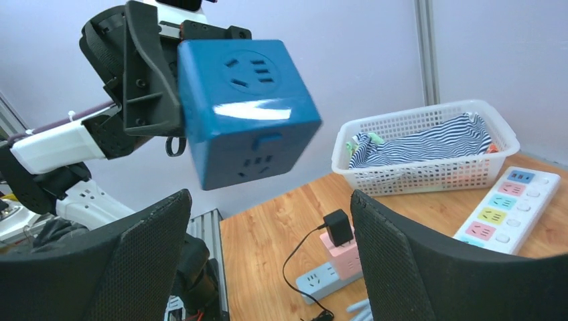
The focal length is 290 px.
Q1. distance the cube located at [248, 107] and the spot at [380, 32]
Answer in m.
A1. 0.762 metres

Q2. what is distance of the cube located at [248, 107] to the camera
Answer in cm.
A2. 13.4 centimetres

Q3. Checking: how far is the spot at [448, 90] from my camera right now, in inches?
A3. 32.0 inches

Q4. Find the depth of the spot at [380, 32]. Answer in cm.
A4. 76.8 centimetres

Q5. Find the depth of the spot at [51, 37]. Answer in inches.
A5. 23.6 inches

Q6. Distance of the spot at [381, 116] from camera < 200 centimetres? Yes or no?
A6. Yes

